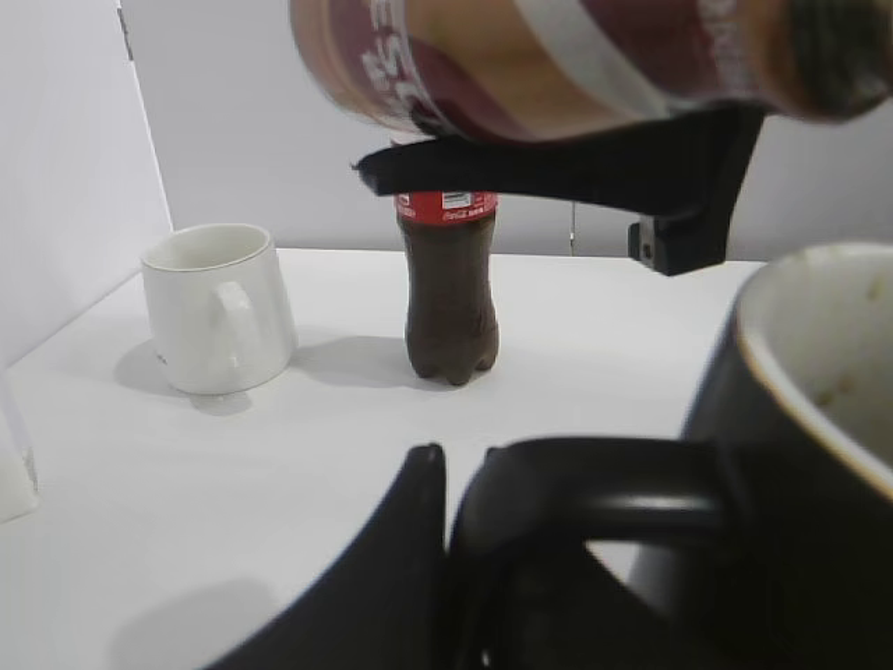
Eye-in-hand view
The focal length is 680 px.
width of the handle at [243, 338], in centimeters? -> 2.0 cm
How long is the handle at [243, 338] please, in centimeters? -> 5.2 cm
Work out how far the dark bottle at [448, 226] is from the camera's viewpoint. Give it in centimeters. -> 39.3 cm
